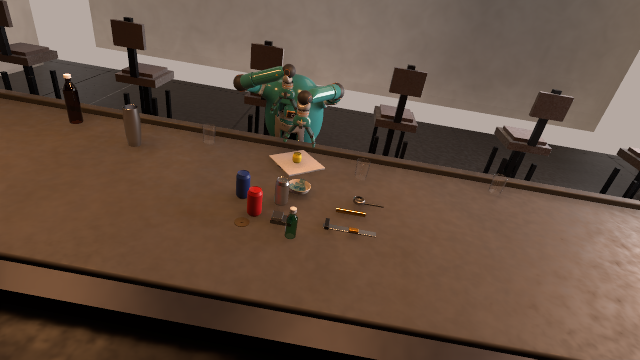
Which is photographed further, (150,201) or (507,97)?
(507,97)

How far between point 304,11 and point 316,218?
17.813 feet

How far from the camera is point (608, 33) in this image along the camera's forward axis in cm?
576.6

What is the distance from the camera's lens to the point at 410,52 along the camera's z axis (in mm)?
6215

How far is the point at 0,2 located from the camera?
9.634 feet

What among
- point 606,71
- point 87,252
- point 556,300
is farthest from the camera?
point 606,71

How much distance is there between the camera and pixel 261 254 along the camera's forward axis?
1.307 m

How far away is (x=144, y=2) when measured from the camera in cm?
627.7

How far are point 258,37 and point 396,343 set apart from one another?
6325 mm

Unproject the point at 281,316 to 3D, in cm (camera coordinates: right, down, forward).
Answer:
(-9.4, 33.2, 88.7)

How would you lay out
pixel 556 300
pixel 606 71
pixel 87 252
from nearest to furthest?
pixel 87 252 → pixel 556 300 → pixel 606 71

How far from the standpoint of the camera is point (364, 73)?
21.219 feet

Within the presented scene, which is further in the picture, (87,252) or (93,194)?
(93,194)

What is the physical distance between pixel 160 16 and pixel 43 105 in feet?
16.510

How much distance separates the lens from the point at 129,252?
122.5 cm

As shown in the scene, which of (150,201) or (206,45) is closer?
(150,201)

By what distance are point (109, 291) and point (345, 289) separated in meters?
0.690

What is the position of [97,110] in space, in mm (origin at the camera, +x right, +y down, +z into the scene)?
(-1276, -398, 2090)

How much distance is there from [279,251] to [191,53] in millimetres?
6266

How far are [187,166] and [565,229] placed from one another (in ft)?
6.035

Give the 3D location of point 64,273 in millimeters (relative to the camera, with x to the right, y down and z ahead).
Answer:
(-635, 232, 906)

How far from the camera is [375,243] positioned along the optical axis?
145.2 centimetres

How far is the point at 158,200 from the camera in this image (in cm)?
149.3
